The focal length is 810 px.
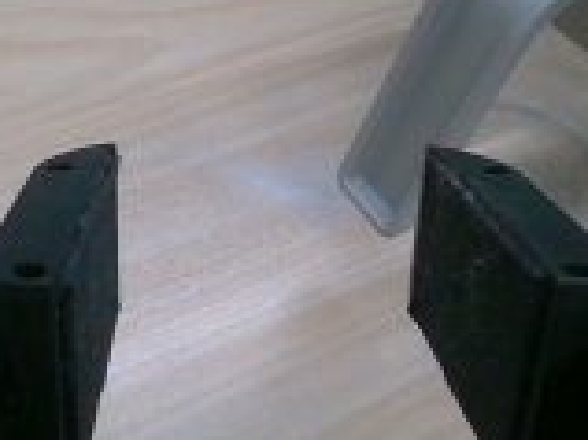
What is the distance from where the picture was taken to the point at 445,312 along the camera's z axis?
10.9 cm

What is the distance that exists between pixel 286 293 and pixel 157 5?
0.119m

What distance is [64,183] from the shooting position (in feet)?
0.322

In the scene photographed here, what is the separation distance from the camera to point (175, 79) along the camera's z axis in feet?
0.801

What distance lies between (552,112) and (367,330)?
0.124 metres

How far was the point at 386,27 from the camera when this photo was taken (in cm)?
29.1

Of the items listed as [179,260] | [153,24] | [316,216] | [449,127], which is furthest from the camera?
[153,24]

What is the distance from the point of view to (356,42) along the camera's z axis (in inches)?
11.06

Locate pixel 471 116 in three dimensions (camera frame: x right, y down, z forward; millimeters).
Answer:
(36, -21, 168)

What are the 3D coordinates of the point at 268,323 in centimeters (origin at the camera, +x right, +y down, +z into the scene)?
(-0.7, 2.5, 19.5)

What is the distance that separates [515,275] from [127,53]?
186 mm

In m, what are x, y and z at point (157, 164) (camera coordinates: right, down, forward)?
(-0.038, -0.015, 0.220)

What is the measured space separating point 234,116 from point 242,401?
9.4 centimetres

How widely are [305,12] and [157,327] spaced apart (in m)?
0.143

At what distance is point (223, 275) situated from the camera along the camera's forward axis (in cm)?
20.1

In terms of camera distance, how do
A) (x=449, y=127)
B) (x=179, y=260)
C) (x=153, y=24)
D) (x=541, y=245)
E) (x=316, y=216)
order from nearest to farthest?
(x=541, y=245) < (x=449, y=127) < (x=179, y=260) < (x=316, y=216) < (x=153, y=24)

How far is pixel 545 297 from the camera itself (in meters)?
0.082

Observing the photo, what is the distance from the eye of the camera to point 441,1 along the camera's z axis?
16.1 cm

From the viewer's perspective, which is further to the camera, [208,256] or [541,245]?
[208,256]

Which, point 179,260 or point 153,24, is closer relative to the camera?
point 179,260

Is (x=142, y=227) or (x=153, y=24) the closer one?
(x=142, y=227)

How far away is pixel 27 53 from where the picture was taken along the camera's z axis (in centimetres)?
23.5

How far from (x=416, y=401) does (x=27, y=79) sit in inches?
5.49
